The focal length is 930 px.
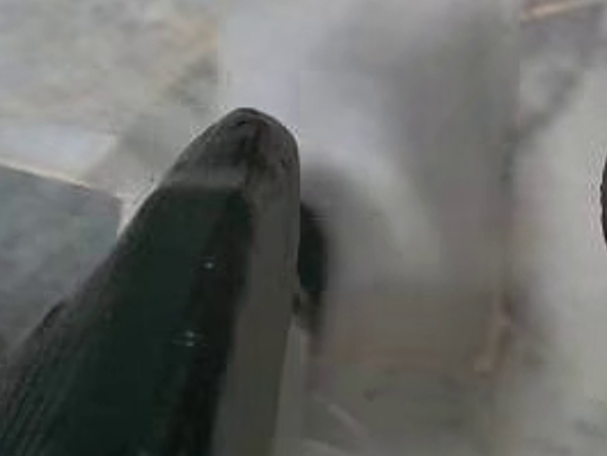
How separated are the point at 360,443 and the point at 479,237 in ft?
0.533

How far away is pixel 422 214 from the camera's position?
25.59 inches

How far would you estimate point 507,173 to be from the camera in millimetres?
641

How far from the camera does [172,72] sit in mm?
667

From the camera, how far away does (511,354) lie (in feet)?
2.120

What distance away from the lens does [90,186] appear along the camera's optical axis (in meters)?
0.678

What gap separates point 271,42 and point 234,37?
0.087 ft

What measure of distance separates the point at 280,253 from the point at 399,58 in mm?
575

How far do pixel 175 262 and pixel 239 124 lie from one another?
0.088 feet

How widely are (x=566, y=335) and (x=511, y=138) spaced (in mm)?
139

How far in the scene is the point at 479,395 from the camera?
65.0 cm

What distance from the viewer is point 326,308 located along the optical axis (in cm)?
66.1

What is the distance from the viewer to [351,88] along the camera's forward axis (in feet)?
2.138

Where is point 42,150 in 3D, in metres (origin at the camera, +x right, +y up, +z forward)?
(-0.186, 0.057, 0.681)

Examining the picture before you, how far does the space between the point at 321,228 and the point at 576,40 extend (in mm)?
221

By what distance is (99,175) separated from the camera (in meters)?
0.677

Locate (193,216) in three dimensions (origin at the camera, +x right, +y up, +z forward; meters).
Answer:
(-0.009, 0.001, 0.075)

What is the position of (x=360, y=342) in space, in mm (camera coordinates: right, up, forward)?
(40, -78, 659)
